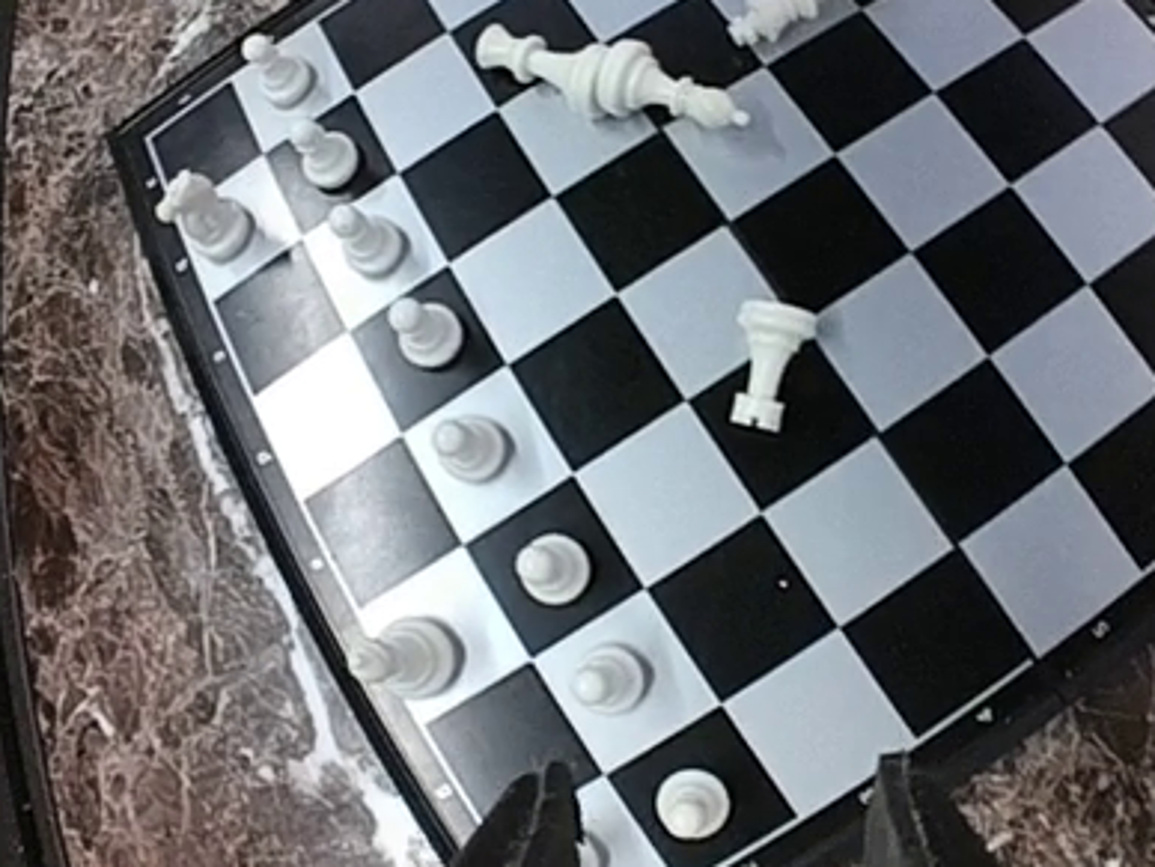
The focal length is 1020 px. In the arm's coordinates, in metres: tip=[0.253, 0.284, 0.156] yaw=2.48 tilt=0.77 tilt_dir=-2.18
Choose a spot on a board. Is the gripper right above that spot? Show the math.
Board: pixel (1114, 335)
Where the gripper would land: (755, 713)
Error right in the picture: about 0.088 m
Error up in the picture: about 0.085 m
Picture right, in the arm's axes = (cos(yaw), sin(yaw)) = (cos(2.48), sin(2.48)) = (-0.789, 0.614)
Picture up, in the arm's axes = (-sin(yaw), cos(yaw)) = (-0.614, -0.789)
Move = error right * picture right + error up * picture up = 0.088 * (-0.789, 0.614) + 0.085 * (-0.614, -0.789) = (-0.122, -0.013) m
Goal = tip + move = (0.253, 0.284) + (-0.122, -0.013) = (0.131, 0.271) m
Length of the move = sqrt((-0.122)^2 + (-0.013)^2) = 0.123 m
Lined up (within 0.02 m)? 0.123 >= 0.02, so no
